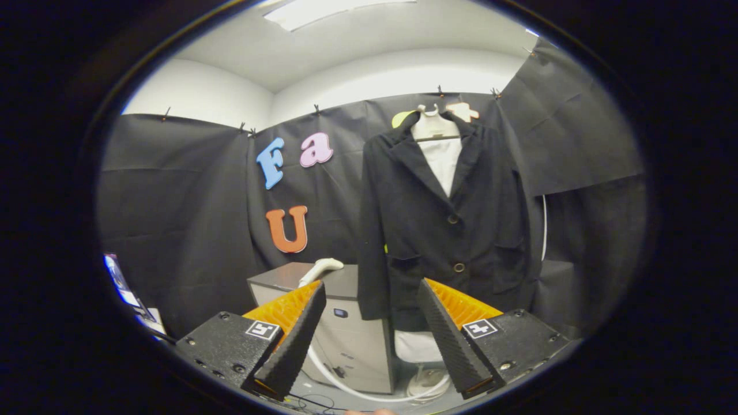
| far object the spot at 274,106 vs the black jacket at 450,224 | The spot at 274,106. |
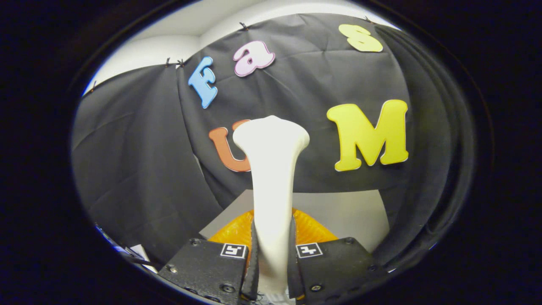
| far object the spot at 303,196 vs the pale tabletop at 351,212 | The spot at 303,196. |
